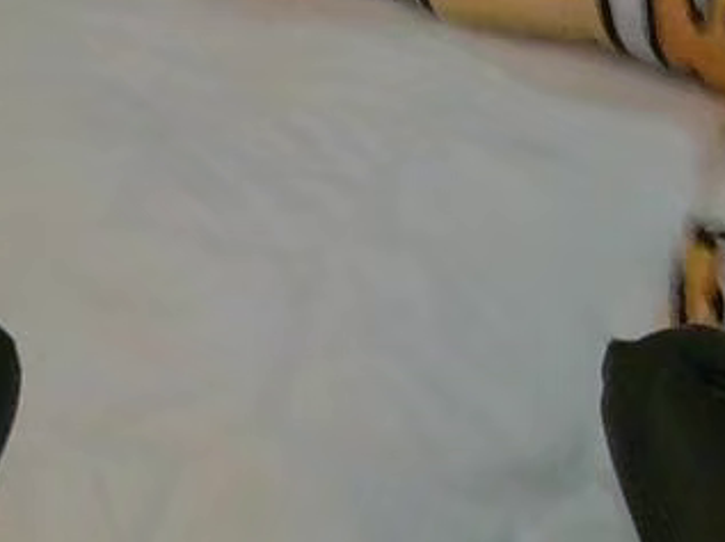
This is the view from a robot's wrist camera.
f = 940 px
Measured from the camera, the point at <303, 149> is 43.8 cm away.
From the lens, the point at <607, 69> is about 49.1 cm away.
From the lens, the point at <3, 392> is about 9.6 cm away.
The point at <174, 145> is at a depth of 43.5 cm.
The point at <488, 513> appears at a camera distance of 32.2 cm.
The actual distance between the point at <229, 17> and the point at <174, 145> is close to 12.2 cm.
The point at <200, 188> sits 41.3 cm from the camera.
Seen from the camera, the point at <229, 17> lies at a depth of 52.3 cm.
